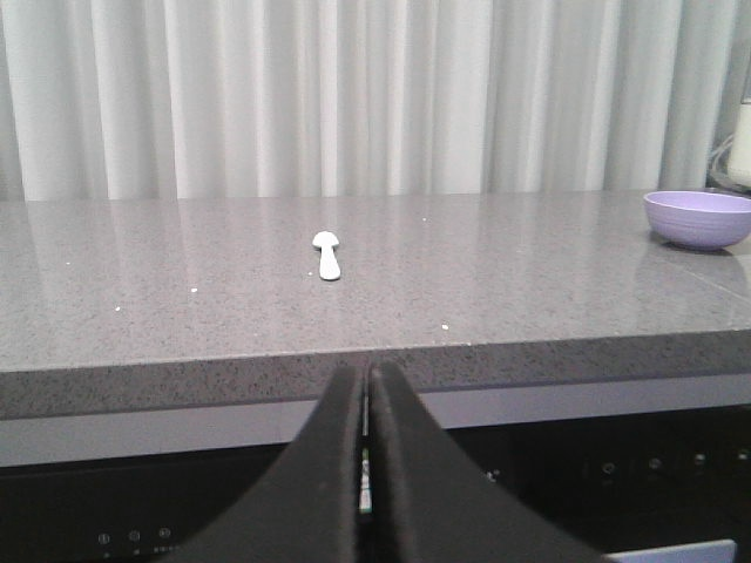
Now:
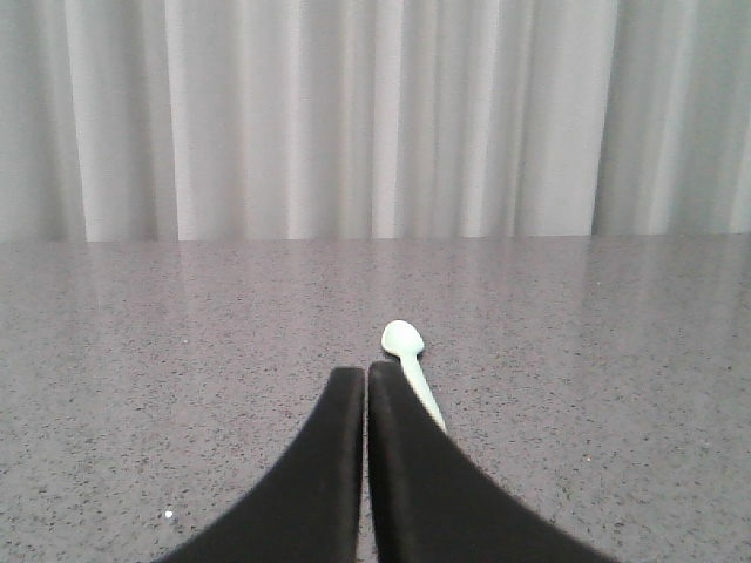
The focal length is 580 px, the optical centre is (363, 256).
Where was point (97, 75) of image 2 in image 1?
[116, 75]
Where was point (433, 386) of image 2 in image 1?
[339, 260]
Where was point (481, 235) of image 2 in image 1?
[402, 193]
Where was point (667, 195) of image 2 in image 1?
[538, 163]
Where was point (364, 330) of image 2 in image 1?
[306, 240]
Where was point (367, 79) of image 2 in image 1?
[315, 78]
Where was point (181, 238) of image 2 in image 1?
[179, 196]
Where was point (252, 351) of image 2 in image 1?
[232, 248]
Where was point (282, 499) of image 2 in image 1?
on the gripper
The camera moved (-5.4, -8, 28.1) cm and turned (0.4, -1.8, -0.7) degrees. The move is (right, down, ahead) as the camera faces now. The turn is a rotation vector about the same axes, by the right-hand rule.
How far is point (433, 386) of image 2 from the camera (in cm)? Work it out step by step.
In image 1: (339, 260)
Lens distortion: small
With the camera's turn undone = (339, 260) rotated by (-0.4, 1.8, 0.7) degrees = (357, 264)
Parallax in y = 264 - 386 = -122 px
Pixels from centre = 264 - 256 = 8 px
Depth = (focal length * move down - pixels from centre * move ahead) / parallax = (580 * (-8) - 8 * 28.1) / (-122) = (-4640 - 224.8) / (-122) = -4864.8 / (-122) = 39.9 cm
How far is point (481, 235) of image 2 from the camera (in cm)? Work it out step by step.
In image 1: (402, 193)
Lens distortion: small
With the camera's turn undone = (402, 193) rotated by (-0.4, 1.8, 0.7) degrees = (421, 198)
Parallax in x = 421 - 481 = -60 px
Pixels from centre = 421 - 363 = 58 px
Depth = (focal length * move right - pixels from centre * move ahead) / parallax = (580 * (-5.4) - 58 * 28.1) / (-60) = (-3132 - 1629.8) / (-60) = -4761.8 / (-60) = 79.4 cm
